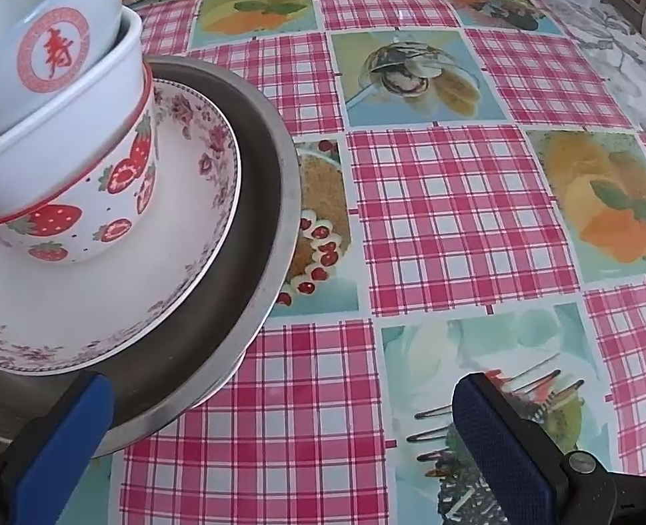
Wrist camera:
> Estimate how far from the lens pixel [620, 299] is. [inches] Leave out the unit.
7.6
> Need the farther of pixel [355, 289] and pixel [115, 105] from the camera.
pixel [355, 289]
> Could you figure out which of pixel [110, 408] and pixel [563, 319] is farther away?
pixel [563, 319]
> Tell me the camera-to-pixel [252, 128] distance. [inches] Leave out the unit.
7.4
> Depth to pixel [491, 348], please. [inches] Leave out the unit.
7.3
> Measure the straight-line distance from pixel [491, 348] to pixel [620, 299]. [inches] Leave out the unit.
3.7
